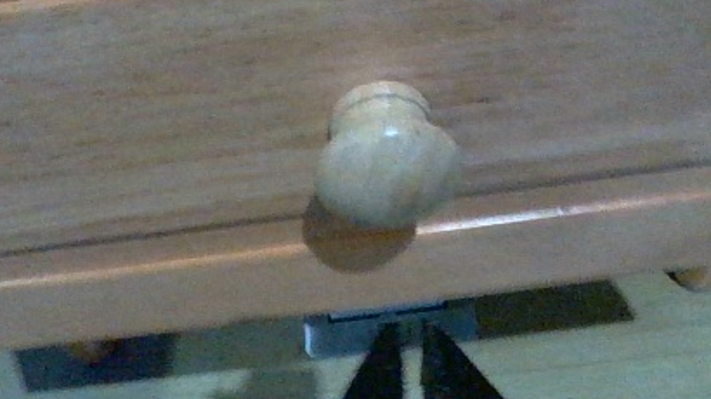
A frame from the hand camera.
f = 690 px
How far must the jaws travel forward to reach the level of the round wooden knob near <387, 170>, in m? Something like 0.023 meters.
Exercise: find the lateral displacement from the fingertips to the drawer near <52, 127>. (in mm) Approximately 60 millimeters to the left.
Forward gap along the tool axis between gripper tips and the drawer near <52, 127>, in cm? 3.4 centimeters in the pointing direction.
